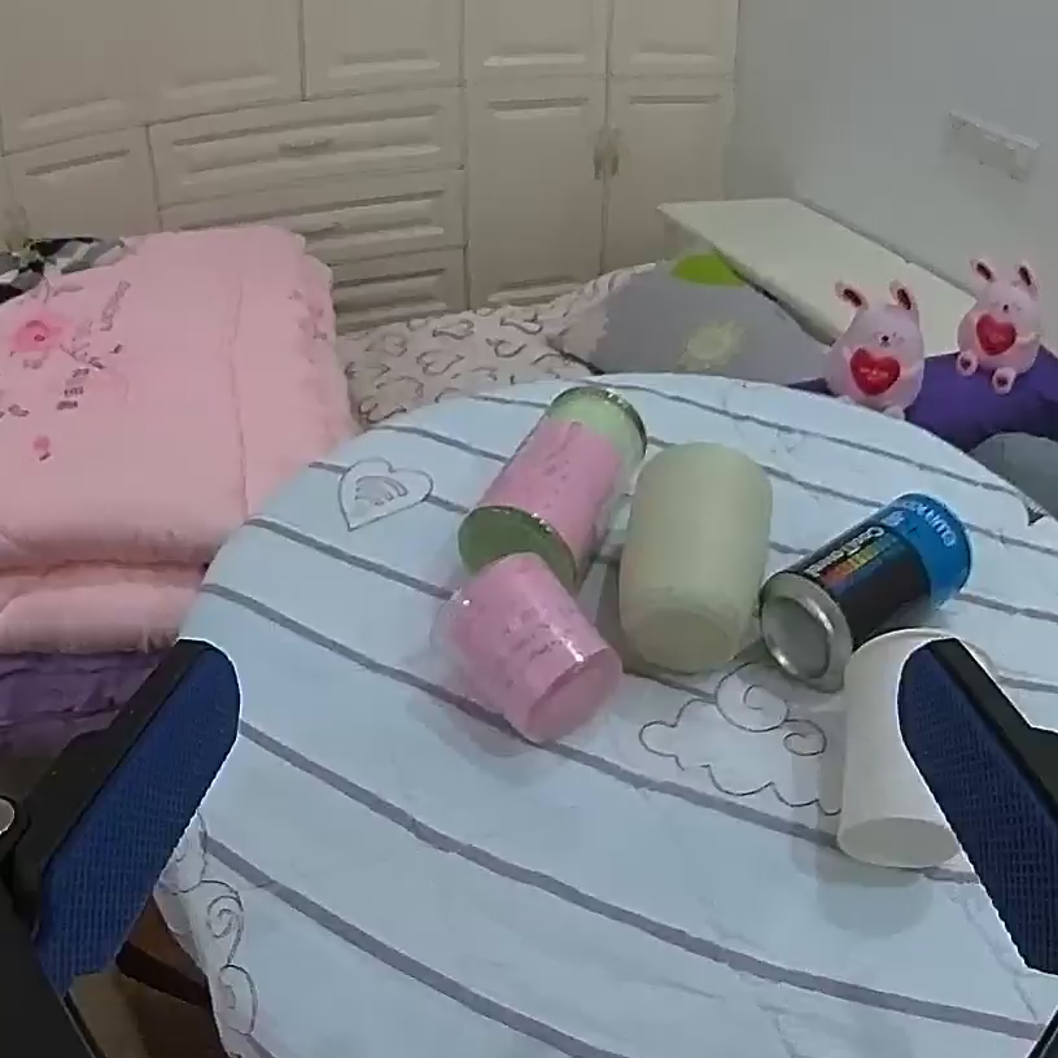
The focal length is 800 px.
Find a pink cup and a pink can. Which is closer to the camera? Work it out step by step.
Pink cup: at (533, 660), depth ≈ 32.9 cm
Pink can: at (549, 507), depth ≈ 39.9 cm
Compare the depths: 32.9 < 39.9
Closer to the camera: pink cup
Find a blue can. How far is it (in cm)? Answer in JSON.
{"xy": [908, 555], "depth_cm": 37.0}
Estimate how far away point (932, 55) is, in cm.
140.2
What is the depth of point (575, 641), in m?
0.334
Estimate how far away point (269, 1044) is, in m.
0.213
